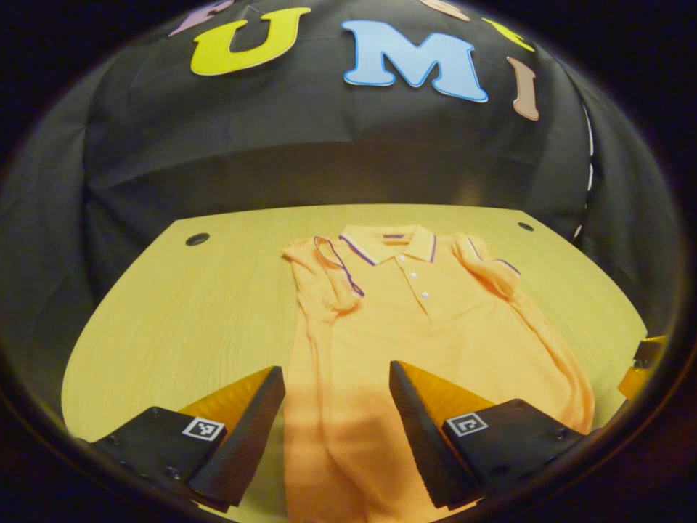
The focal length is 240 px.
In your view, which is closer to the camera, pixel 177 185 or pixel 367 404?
pixel 367 404

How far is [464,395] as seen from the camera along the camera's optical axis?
8.9cm

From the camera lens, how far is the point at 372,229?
0.435 metres

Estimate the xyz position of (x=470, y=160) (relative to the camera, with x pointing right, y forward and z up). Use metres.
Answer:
(0.348, 0.531, 0.324)

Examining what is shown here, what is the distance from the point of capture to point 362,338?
0.775 ft

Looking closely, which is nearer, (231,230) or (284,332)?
(284,332)

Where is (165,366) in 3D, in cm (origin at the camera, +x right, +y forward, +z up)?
(-20.5, 17.4, -13.4)

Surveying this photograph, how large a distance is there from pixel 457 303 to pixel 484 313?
0.134 feet

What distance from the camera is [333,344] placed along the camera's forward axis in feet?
0.745

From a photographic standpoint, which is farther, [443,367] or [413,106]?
[413,106]

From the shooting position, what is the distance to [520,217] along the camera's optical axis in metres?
0.602

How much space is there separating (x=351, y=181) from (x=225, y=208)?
0.345 meters

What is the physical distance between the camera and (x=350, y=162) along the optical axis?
51.4cm

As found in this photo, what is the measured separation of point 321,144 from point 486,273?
45.8 centimetres

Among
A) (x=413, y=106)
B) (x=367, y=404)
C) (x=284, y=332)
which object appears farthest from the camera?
(x=413, y=106)

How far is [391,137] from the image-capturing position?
0.481 meters

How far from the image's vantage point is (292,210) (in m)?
0.550

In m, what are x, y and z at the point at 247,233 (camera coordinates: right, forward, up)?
(-0.206, 0.443, 0.067)

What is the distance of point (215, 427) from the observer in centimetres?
5.5

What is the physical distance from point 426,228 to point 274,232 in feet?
1.049

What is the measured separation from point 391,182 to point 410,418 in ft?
1.885

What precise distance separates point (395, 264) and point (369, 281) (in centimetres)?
6.3

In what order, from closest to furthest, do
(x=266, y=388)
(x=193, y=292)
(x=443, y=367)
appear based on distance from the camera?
1. (x=266, y=388)
2. (x=443, y=367)
3. (x=193, y=292)
